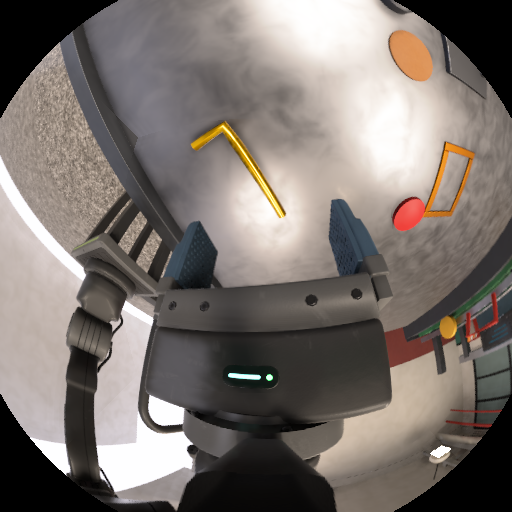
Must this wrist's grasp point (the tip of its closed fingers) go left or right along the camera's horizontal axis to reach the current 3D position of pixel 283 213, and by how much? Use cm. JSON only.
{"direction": "right", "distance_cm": 3.7}

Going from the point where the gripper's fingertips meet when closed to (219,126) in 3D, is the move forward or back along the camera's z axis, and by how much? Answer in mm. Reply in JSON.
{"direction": "forward", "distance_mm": 42}

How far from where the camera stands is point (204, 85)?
135 mm

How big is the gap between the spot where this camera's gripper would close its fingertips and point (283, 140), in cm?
15.2

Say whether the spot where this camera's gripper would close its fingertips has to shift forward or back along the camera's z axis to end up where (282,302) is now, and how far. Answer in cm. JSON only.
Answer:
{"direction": "back", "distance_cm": 6.6}

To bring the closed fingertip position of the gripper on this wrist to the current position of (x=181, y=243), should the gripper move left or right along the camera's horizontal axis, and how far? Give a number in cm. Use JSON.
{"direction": "left", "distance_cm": 5.9}

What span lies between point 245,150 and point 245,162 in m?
0.017

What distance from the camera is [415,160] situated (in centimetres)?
17.4

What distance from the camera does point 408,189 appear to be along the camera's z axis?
220 millimetres

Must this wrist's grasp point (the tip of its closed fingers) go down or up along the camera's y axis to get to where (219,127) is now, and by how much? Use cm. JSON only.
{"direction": "up", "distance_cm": 13.8}

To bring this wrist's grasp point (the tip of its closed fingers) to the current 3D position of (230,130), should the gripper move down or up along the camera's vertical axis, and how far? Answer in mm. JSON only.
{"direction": "up", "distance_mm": 136}

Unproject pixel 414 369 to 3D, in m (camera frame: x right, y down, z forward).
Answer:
(3.689, 2.642, 2.231)

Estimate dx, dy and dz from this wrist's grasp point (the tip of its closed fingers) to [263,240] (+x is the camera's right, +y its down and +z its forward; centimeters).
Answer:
(0.7, -1.0, 22.2)

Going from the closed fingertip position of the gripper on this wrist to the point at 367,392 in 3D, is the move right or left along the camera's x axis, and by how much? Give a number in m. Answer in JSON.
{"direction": "right", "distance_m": 0.026}

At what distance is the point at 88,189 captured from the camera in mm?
1004

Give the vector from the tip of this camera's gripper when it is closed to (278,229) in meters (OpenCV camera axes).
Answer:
(0.034, -0.029, 0.197)

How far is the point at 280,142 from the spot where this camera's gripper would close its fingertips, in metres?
0.151

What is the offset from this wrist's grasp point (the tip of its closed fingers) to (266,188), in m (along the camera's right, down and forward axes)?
(0.007, -0.078, 0.114)

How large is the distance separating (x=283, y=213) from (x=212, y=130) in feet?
0.552
